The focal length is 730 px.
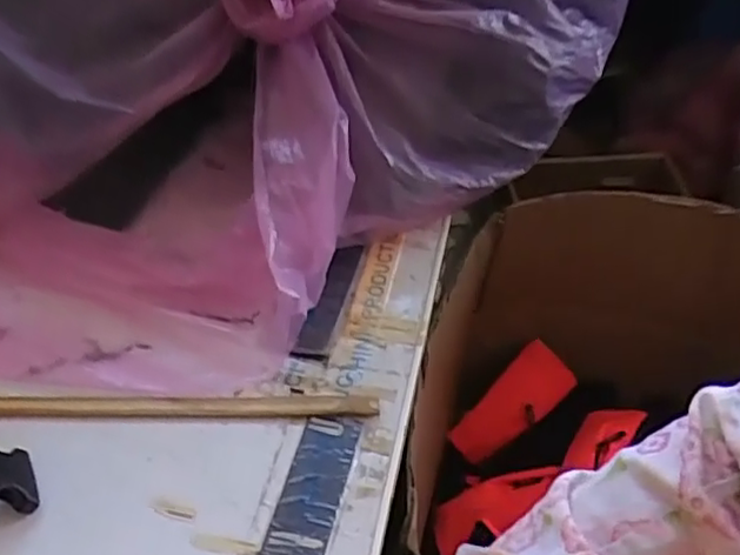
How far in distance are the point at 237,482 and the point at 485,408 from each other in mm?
795

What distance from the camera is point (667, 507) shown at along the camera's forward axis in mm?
312

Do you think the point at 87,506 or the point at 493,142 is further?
the point at 493,142

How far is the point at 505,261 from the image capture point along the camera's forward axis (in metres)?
1.09

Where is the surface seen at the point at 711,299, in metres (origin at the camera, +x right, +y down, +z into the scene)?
(0.532, 0.034, 1.162)

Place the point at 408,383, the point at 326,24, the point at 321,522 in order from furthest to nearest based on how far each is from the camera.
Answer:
the point at 326,24 → the point at 408,383 → the point at 321,522

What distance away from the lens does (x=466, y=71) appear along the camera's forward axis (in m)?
0.60

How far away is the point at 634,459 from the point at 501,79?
378 mm

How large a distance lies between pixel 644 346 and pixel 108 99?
3.143 ft

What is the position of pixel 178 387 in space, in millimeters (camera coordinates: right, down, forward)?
(-140, 80, 525)

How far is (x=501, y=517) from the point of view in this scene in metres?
1.07

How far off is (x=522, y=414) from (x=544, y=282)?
0.797 feet

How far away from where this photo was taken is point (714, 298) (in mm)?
1160

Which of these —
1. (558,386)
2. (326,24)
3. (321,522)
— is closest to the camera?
(321,522)

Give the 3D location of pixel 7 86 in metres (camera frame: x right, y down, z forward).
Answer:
(-0.276, -0.146, 0.544)

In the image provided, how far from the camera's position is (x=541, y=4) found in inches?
24.51

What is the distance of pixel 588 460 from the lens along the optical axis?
1.09m

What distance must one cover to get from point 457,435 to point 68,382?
2.654ft

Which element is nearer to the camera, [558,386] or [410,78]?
[410,78]

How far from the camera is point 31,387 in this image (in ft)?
1.73

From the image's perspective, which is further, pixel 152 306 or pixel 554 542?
pixel 152 306

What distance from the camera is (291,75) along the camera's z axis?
22.99 inches

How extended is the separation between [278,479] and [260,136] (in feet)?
0.87
